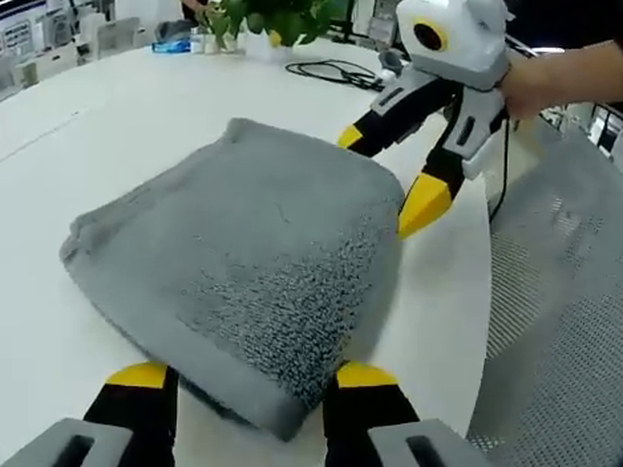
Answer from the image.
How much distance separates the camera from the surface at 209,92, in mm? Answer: around 402 mm
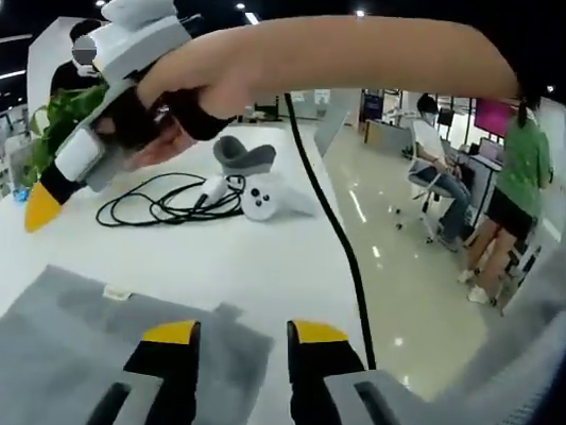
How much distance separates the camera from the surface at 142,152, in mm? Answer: around 142 mm
